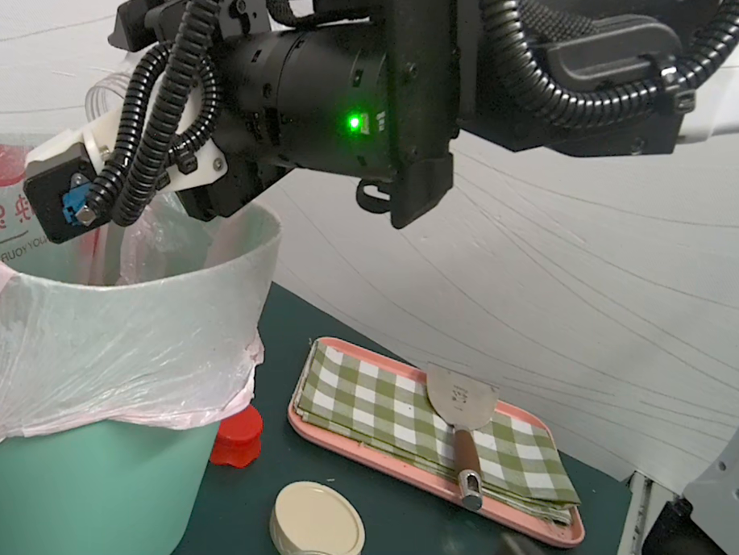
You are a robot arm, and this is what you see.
> what depth is the spot at pixel (x=252, y=70) at
Measure in inches. Round it. Return JSON.
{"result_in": 9}
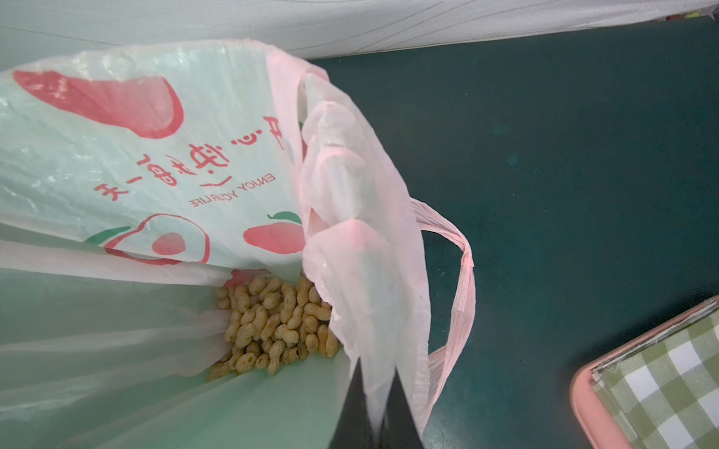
> what depth is the pink tray at (x=591, y=401) at
Measure in inches. Round it. Return JSON.
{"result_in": 10}
